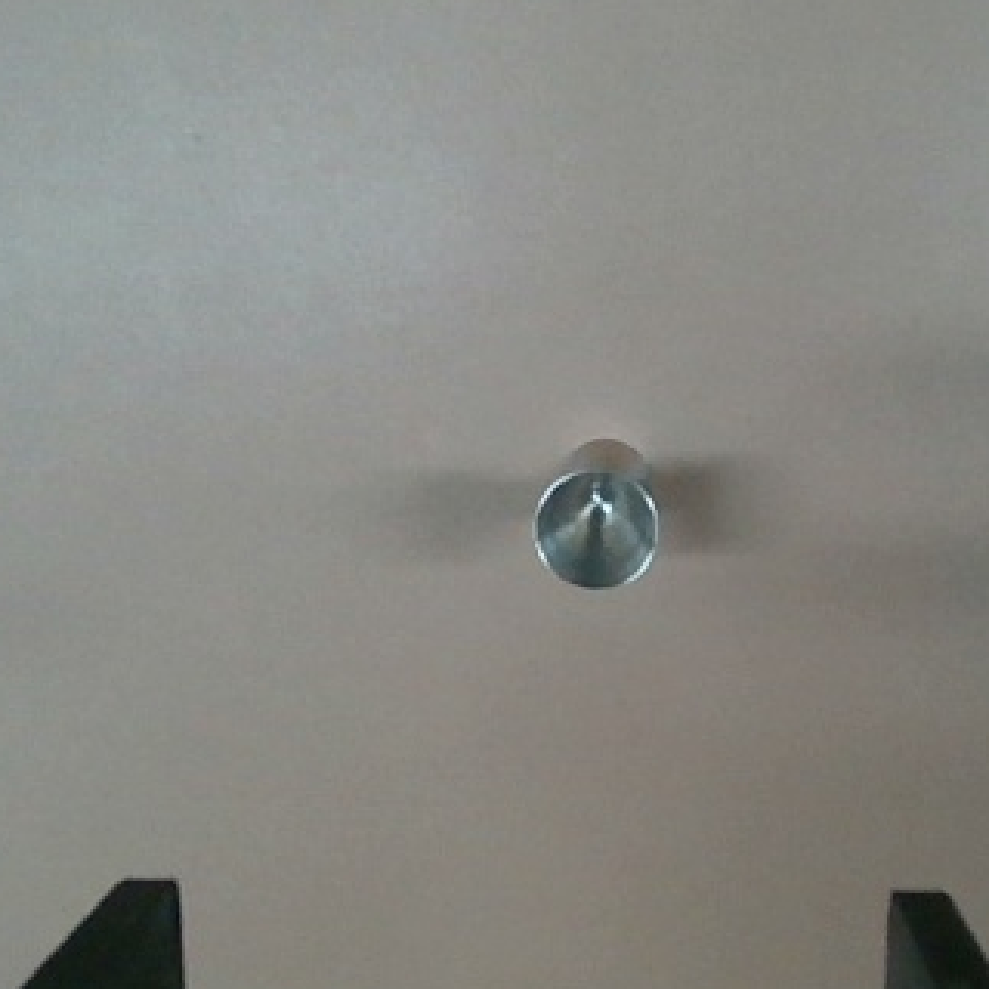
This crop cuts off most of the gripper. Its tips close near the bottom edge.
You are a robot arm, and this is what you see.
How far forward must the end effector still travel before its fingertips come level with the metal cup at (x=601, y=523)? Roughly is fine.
31 cm
